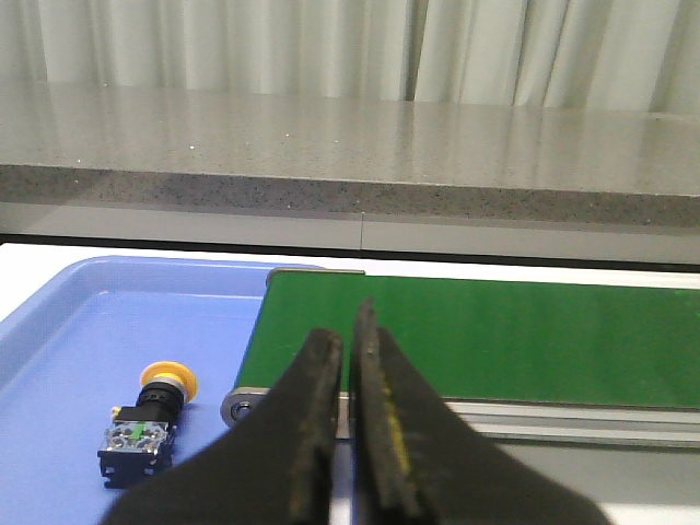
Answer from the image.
In the actual world, the point at [293, 97] is how far from the point at [158, 275]?
Answer: About 749 mm apart.
The point at [664, 230] is how far from the camera?
Answer: The depth is 612 mm.
So which is further, the point at [106, 452] or the point at [293, 97]?
Answer: The point at [293, 97] is further away.
Checking: how far is the point at [329, 54] from my camera right now?
Answer: Roughly 1145 mm from the viewpoint.
What's the depth to the point at [158, 275]?
Answer: Depth: 528 mm.
